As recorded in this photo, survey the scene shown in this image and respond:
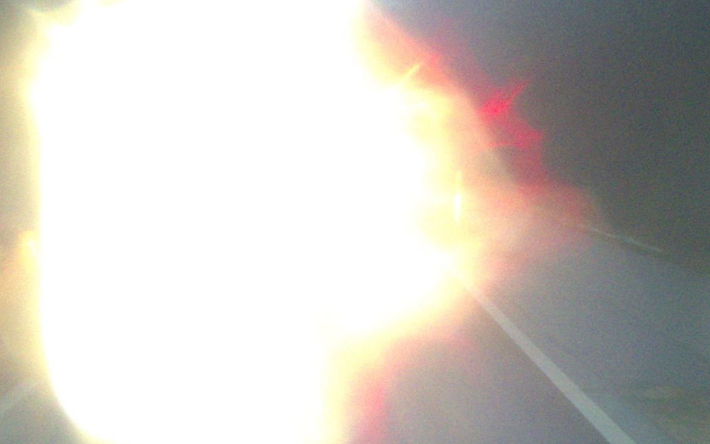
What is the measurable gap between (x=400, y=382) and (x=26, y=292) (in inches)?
190

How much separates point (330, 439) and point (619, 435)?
13452mm

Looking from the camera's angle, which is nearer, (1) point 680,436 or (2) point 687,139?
(1) point 680,436

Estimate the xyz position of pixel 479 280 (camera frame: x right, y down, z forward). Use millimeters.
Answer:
(1427, 669, 23690)

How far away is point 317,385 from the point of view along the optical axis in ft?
80.2

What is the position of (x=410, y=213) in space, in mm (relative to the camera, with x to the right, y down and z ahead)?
(664, -96, 24406)

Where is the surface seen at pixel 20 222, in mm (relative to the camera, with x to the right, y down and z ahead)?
(-3578, 1, 22051)

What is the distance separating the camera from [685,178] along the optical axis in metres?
53.6

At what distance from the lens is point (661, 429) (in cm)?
1068

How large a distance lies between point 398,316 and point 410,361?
58 centimetres

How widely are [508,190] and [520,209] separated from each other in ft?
1.59

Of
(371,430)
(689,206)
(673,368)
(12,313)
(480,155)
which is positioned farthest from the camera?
(689,206)

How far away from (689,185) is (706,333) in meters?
44.3

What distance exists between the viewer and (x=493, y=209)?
38.8 meters

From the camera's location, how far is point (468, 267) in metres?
24.4

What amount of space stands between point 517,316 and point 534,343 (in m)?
1.84

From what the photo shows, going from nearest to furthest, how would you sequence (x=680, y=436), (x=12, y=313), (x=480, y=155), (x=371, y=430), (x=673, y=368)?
1. (x=680, y=436)
2. (x=673, y=368)
3. (x=12, y=313)
4. (x=371, y=430)
5. (x=480, y=155)

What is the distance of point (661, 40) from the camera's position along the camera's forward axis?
56.1 meters

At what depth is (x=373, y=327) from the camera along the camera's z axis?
80.5 feet

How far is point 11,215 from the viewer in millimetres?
22113

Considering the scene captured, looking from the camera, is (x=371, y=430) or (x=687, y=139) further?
(x=687, y=139)

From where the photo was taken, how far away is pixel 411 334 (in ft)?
80.2

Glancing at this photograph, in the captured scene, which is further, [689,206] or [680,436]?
[689,206]
